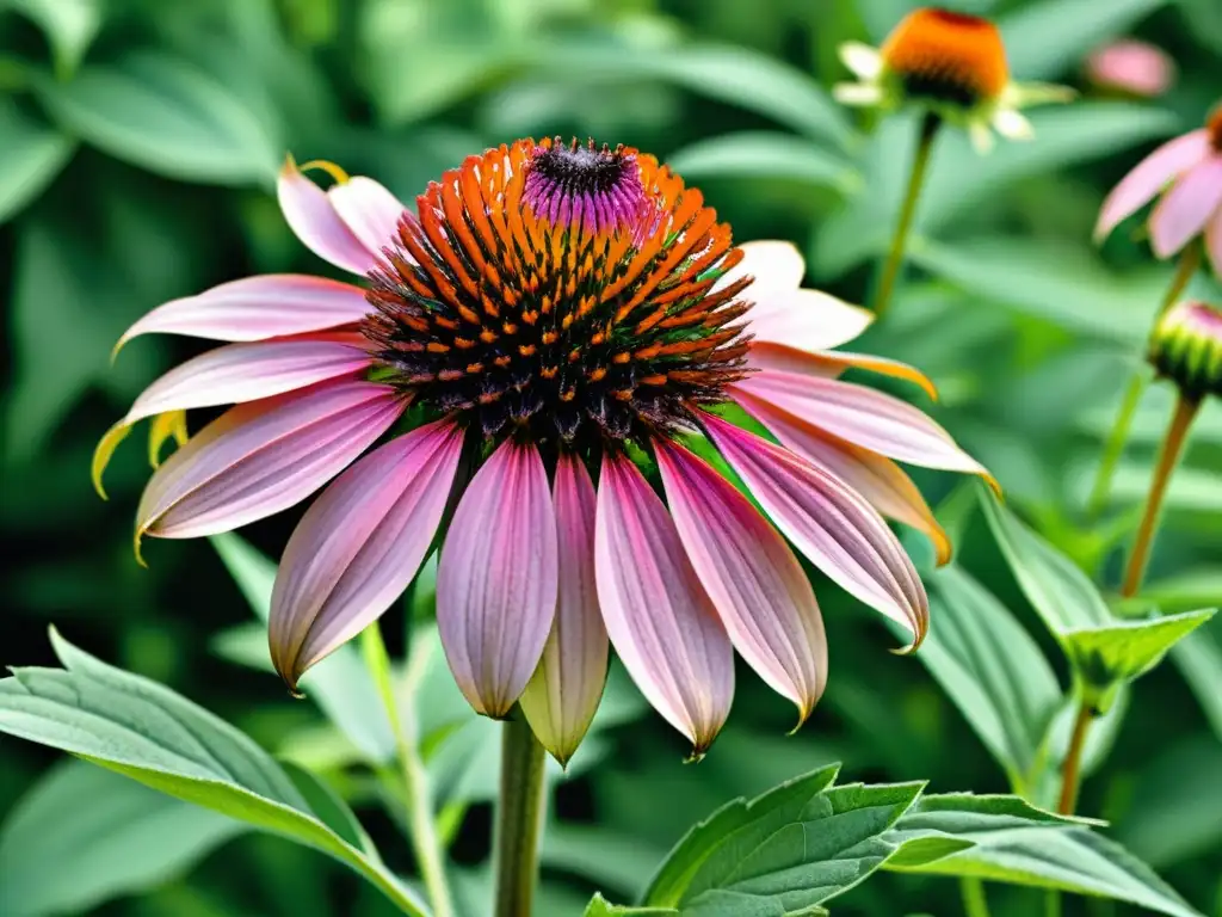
**Question:** Along the viewing direction, how far away is the dark brown spiky florets located at (561, 297)?
**Answer:** 19.1 centimeters

**Question:** I'm wondering whether the dark brown spiky florets located at (561, 297) is less wide than 2 centimeters.
**Answer:** no

**Question:** What is the distance between the purple coneflower flower head located at (547, 439) and the dark brown spiky florets located at (561, 297), measured point to point?
**Answer:** 1.6 centimeters

